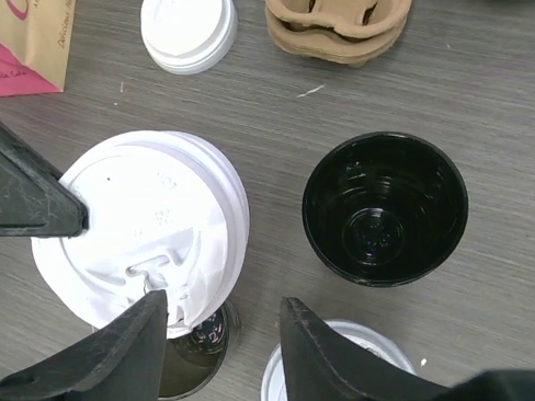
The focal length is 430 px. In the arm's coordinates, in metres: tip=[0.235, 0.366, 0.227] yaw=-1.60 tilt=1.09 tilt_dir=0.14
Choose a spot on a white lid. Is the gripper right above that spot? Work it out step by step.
White lid: at (188, 31)
Going straight down, the gripper lands at: (302, 327)
Offset right in the picture ≈ -0.089 m
Offset up in the picture ≈ 0.258 m
Picture right, in the arm's axes = (cos(yaw), sin(yaw)) = (cos(-1.60), sin(-1.60)) = (-0.029, -1.000)
Picture up, in the arm's axes = (-sin(yaw), cos(yaw)) = (1.000, -0.029)
Move = offset right · picture right + offset up · picture up = -0.089 · (-0.029, -1.000) + 0.258 · (1.000, -0.029) = (0.261, 0.082) m
Target = tip + move = (0.235, 0.366) + (0.261, 0.082) = (0.496, 0.448) m
Length of the move = √(0.261² + 0.082²) = 0.274 m
Lined up (within 0.02 m)? 0.274 ≥ 0.02, so no
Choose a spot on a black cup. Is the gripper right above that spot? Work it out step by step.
Black cup: at (385, 208)
Going straight down, the gripper lands at: (302, 327)
Offset right in the picture ≈ 0.067 m
Offset up in the picture ≈ 0.087 m
Picture right, in the arm's axes = (cos(yaw), sin(yaw)) = (cos(-1.60), sin(-1.60)) = (-0.029, -1.000)
Picture up, in the arm's axes = (-sin(yaw), cos(yaw)) = (1.000, -0.029)
Move = offset right · picture right + offset up · picture up = 0.067 · (-0.029, -1.000) + 0.087 · (1.000, -0.029) = (0.085, -0.070) m
Target = tip + move = (0.235, 0.366) + (0.085, -0.070) = (0.320, 0.296) m
Length of the move = √(0.085² + (-0.070)²) = 0.110 m
Lined up (within 0.02 m)? 0.110 ≥ 0.02, so no
